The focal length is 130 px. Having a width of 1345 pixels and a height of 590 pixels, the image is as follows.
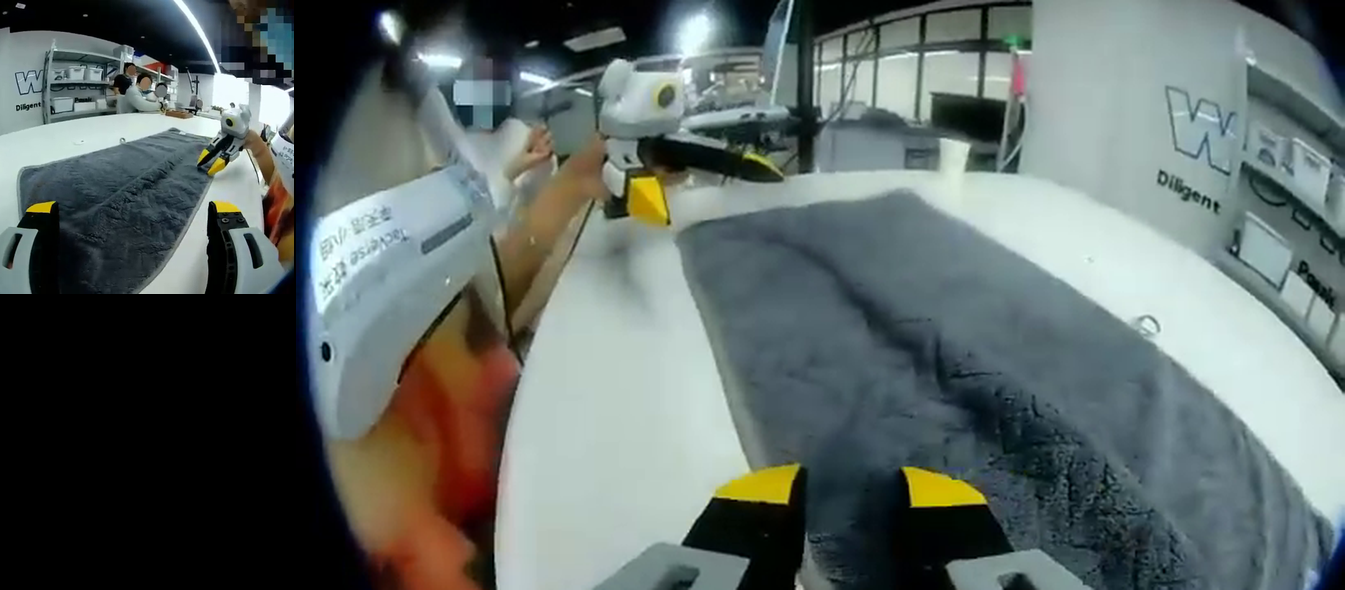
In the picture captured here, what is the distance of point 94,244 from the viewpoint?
0.371 feet

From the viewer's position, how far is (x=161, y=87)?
2235mm

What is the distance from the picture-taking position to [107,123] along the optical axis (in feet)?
2.63

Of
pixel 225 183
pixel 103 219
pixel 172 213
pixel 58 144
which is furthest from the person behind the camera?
pixel 58 144

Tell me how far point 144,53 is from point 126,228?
4961 mm

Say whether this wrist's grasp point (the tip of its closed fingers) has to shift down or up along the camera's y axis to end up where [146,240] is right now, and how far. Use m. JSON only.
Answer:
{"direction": "down", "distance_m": 0.065}

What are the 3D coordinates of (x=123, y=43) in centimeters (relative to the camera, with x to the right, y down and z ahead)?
(-58.0, -300.6, 285.3)

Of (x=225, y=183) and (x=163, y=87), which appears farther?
(x=163, y=87)

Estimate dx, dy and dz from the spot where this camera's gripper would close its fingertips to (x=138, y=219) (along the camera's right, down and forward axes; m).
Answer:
(0.008, 0.053, 0.040)

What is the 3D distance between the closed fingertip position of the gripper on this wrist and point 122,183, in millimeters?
124

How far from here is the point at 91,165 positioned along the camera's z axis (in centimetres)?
29.2

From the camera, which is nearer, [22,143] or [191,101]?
[22,143]

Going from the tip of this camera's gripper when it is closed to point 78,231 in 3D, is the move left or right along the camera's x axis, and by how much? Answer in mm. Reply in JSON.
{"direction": "left", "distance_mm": 67}

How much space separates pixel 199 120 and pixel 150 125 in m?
0.78

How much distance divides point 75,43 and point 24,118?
78.11 inches

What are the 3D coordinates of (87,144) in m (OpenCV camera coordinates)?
(-0.212, -0.010, 0.429)

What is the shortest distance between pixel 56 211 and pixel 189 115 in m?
1.57

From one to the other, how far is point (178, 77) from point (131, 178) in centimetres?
648.6

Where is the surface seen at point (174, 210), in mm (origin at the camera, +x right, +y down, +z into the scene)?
(46, 100, 184)

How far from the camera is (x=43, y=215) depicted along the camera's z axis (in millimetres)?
63

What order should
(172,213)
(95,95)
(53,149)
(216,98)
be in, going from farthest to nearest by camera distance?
(216,98) → (95,95) → (53,149) → (172,213)

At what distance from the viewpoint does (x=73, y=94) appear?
230.4 cm

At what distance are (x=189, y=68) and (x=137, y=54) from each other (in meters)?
2.90

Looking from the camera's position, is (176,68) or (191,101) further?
(176,68)

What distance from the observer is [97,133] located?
569 mm

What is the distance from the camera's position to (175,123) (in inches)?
38.18

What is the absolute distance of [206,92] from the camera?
5230mm
